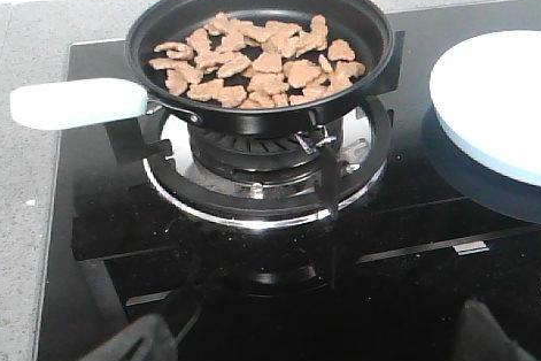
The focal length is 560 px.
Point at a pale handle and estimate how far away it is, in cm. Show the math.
Position in the image: (55, 106)
Opposite edges: (10, 111), (147, 96)
Span in pixels = √((147 - 10)² + (111 - 96)²) = 138 px
Actual span ≈ 6.3 cm
Depth = focal length × actual span / span in pixels = 560 × 6.3 / 138 = 25.6 cm
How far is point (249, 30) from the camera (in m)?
0.39
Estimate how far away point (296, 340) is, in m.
0.31
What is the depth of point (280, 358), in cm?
30.0
